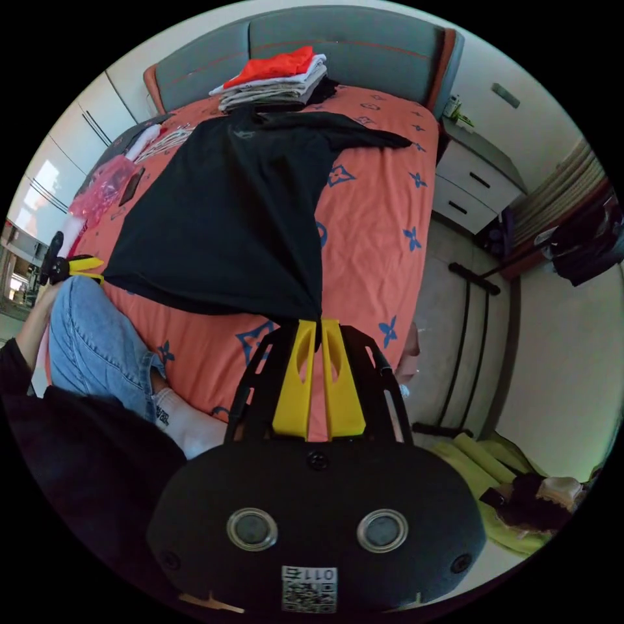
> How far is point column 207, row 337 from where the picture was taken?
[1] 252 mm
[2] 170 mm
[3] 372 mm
1
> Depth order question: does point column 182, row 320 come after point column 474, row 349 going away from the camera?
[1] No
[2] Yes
1
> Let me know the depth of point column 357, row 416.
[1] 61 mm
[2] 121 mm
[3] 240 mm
1
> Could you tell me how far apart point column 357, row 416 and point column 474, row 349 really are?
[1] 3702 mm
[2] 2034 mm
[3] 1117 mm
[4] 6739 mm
3
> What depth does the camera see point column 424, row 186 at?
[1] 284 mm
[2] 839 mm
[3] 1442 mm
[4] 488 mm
1
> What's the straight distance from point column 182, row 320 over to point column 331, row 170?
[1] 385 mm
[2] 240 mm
1
